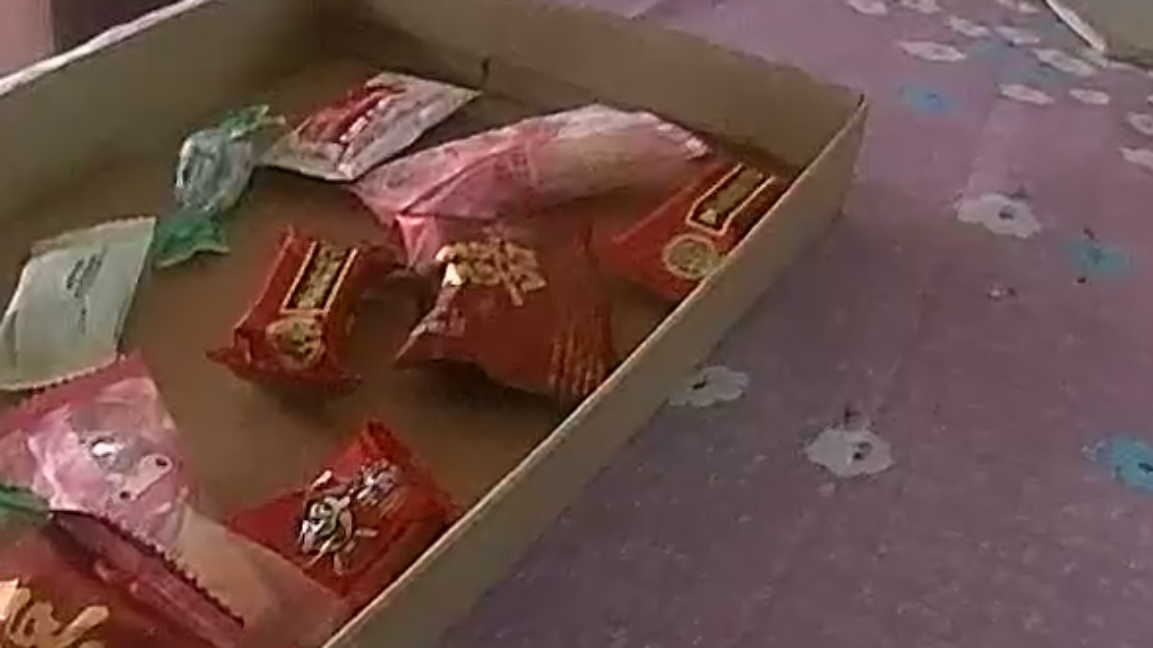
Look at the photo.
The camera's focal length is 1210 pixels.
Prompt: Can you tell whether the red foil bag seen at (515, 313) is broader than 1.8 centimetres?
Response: yes

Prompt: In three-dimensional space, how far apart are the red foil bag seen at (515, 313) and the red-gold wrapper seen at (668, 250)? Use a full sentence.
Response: The Euclidean distance from the red foil bag seen at (515, 313) to the red-gold wrapper seen at (668, 250) measures 5.7 centimetres.

